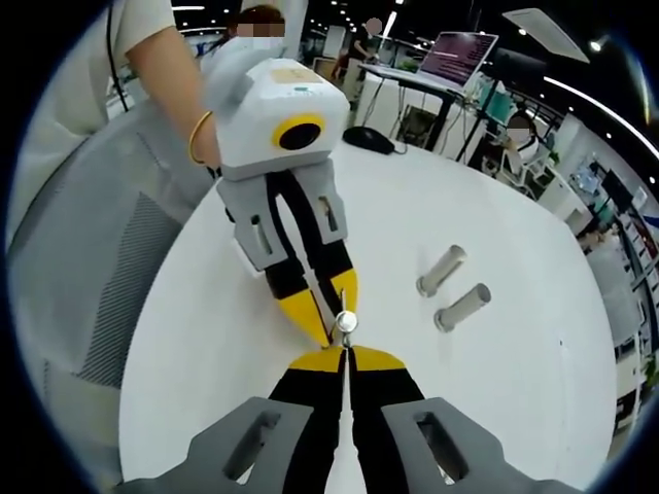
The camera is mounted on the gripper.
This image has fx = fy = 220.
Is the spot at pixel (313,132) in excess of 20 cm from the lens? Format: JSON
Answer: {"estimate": false}
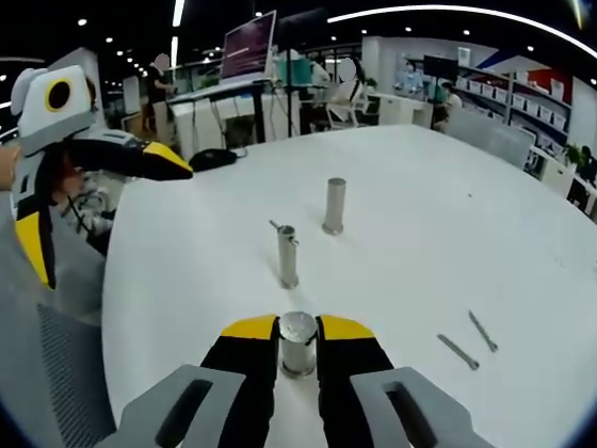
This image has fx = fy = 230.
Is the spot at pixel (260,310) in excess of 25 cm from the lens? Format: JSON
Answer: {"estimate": false}
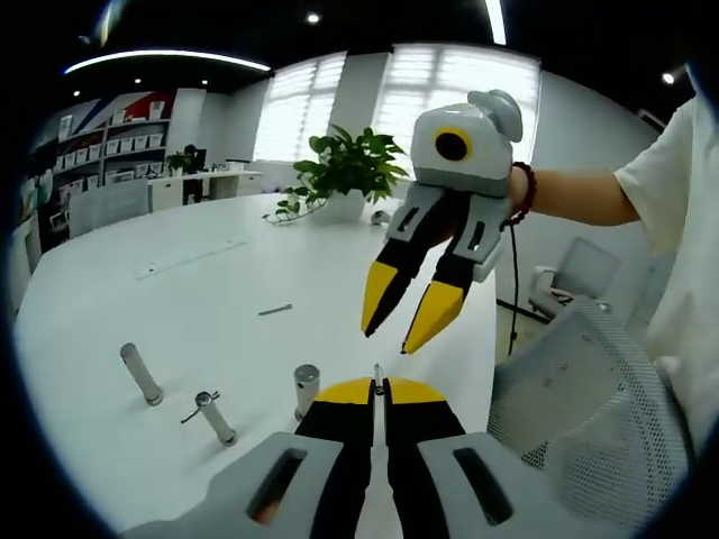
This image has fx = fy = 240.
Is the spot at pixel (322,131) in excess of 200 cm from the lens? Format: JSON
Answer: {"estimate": true}
